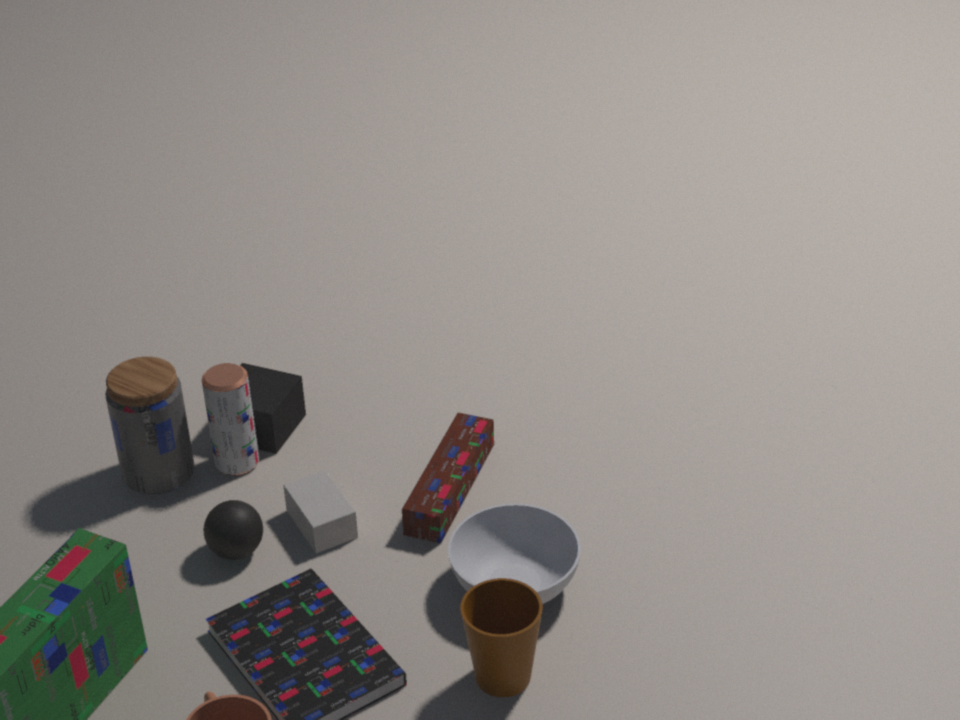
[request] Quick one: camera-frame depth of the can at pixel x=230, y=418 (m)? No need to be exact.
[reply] 1.9 m.
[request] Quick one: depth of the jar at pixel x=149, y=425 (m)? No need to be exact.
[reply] 1.9 m.
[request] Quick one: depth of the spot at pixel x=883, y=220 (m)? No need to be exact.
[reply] 2.4 m.
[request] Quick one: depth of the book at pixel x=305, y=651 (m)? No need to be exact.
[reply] 1.7 m.
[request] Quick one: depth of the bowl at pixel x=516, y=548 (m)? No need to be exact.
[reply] 1.8 m.
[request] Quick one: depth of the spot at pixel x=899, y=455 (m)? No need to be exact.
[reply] 2.0 m.
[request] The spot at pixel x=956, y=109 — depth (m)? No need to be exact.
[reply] 2.6 m.
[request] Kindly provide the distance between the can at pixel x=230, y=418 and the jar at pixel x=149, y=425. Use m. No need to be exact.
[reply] 0.1 m.
